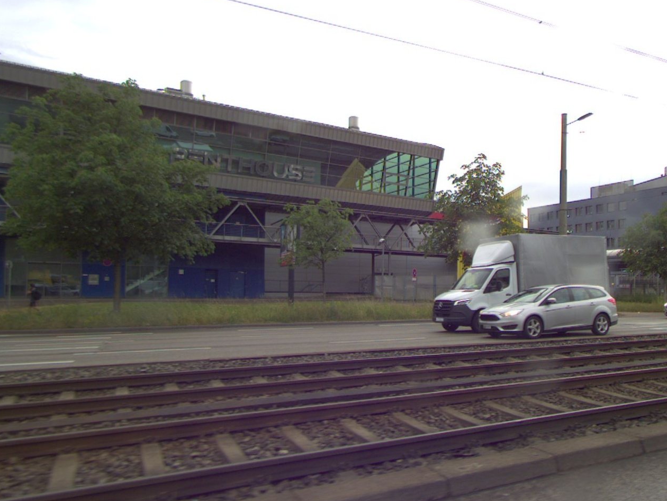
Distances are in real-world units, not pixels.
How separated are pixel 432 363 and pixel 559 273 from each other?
11763 mm

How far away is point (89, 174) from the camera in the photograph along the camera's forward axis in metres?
19.9

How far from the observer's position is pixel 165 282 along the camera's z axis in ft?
141

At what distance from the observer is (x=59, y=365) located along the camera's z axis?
8.60 meters

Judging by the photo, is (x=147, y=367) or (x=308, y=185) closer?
(x=147, y=367)

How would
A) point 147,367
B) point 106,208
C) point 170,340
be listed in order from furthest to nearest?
point 106,208 > point 170,340 > point 147,367

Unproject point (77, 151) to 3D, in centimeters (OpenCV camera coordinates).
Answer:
(-913, -338, 1989)

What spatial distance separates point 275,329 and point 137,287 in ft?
90.9

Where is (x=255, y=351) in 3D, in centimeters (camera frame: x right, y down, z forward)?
(-141, 179, 967)

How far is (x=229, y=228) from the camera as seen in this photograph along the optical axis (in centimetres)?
4547

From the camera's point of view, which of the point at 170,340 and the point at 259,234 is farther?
the point at 259,234

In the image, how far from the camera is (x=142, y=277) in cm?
4255

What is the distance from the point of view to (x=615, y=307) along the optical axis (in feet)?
49.4

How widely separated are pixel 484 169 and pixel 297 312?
14.3 m

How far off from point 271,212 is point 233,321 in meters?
29.2

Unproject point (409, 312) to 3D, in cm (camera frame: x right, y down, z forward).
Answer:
(374, 292, 2525)

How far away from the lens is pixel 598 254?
18778mm

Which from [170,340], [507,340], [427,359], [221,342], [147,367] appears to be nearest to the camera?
[147,367]

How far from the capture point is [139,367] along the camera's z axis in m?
8.61

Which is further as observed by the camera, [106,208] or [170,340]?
[106,208]

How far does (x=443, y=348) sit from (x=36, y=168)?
54.6ft

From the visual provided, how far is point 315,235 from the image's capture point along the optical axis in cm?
2538

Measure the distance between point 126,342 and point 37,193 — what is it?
1064 cm
